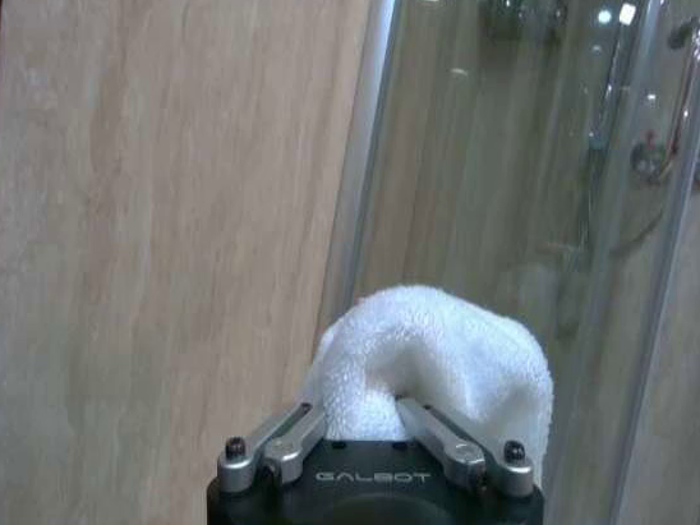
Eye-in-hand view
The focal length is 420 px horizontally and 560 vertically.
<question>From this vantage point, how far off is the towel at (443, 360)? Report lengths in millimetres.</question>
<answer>151 mm</answer>
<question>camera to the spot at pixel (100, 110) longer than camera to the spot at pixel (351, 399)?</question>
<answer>Yes</answer>
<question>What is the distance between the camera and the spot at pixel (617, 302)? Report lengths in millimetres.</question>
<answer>554 mm</answer>
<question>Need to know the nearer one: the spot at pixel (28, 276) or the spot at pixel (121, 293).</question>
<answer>The spot at pixel (28, 276)</answer>
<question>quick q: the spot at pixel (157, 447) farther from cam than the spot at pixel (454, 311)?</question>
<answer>Yes</answer>
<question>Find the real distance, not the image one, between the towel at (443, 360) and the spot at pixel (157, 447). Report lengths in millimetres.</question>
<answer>423 mm</answer>
